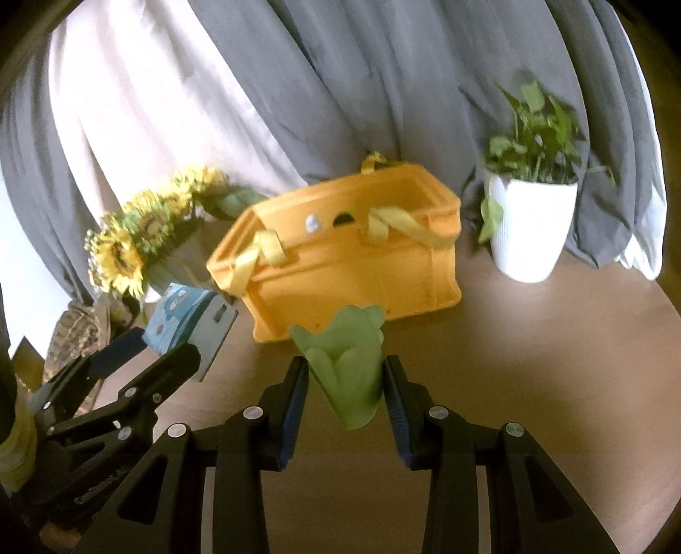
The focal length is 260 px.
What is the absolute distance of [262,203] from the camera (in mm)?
407

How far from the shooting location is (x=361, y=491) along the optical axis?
18.8 centimetres

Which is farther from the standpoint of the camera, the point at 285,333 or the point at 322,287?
the point at 285,333

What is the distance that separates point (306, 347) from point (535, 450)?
0.315 feet

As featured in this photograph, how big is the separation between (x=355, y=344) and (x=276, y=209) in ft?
1.159

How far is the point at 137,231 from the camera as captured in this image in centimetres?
25.5

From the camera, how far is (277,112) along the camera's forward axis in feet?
1.135

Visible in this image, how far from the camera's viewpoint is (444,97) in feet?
0.874

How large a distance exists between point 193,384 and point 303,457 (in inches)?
8.68

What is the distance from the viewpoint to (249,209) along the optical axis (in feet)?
1.326

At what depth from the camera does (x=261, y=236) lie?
0.837 feet

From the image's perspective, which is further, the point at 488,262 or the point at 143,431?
the point at 488,262

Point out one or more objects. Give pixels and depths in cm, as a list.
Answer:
- soft green leafy toy (347, 367): 10.0 cm
- white pot (530, 222): 24.9 cm

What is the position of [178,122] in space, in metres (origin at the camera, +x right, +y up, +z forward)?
(-0.289, 0.298, 0.316)

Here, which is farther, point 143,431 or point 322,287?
point 322,287

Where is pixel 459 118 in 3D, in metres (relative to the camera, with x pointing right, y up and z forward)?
(0.168, 0.255, 0.294)

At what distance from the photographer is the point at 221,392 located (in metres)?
0.314

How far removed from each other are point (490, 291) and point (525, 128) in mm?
226
